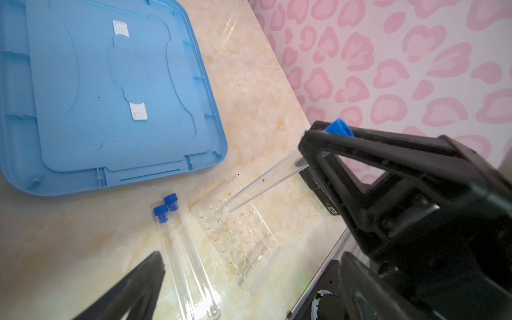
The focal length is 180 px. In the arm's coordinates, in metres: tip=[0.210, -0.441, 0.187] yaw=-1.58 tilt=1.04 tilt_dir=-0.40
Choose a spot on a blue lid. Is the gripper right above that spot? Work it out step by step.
Blue lid: pixel (109, 110)
Where the gripper would land: (169, 258)
Offset right in the picture ≈ -0.109 m
Offset up in the picture ≈ 0.166 m
Picture right, in the arm's axes = (cos(yaw), sin(yaw)) = (cos(-1.58), sin(-1.58)) = (-0.009, -1.000)
Picture up, in the arm's axes = (-sin(yaw), cos(yaw)) = (1.000, -0.009)
Move = offset right · picture right + offset up · picture up = -0.109 · (-0.009, -1.000) + 0.166 · (1.000, -0.009) = (0.167, 0.108) m
New position = tip + move = (0.210, -0.441) + (0.167, 0.108) = (0.377, -0.333) m
Distance to move = √(0.167² + 0.108²) = 0.199 m
Lined up (within 0.02 m)? 0.199 ≥ 0.02, so no
